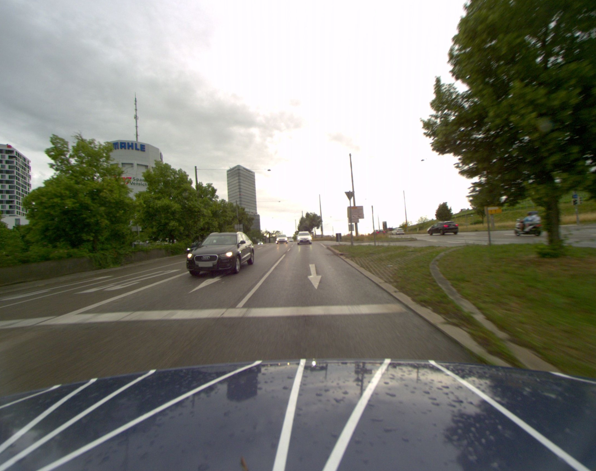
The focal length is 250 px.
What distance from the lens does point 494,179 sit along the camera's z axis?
838 centimetres

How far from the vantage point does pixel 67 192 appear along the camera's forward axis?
13556 millimetres

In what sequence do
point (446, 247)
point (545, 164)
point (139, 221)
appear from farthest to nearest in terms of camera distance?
point (139, 221) → point (446, 247) → point (545, 164)

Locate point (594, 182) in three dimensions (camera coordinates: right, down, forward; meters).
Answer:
(6.82, -1.22, 5.58)

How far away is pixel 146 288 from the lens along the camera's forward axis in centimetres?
831

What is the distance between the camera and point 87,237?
48.2ft

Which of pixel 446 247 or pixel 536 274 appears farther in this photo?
pixel 446 247

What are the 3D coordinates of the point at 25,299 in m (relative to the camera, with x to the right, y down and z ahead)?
(-8.81, 2.08, 8.36)

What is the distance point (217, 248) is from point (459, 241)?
16048 mm

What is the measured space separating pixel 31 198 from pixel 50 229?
85.7 inches

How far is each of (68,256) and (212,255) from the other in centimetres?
1099

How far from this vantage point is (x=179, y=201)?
83.3ft

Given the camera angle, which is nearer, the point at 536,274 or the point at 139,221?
the point at 536,274

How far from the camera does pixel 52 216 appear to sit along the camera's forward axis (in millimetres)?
12486

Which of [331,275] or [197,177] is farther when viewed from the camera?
[197,177]

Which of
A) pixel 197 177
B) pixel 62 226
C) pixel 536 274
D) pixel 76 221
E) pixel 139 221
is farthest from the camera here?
pixel 197 177

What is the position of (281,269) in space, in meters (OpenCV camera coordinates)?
(-0.68, 1.47, 10.84)

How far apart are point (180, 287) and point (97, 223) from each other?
34.7 feet

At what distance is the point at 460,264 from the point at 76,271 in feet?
57.7

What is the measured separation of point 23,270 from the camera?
10948mm

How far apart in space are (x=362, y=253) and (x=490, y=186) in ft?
22.8

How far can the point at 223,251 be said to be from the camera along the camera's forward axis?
9258mm

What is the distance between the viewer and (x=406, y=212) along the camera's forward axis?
64282 mm
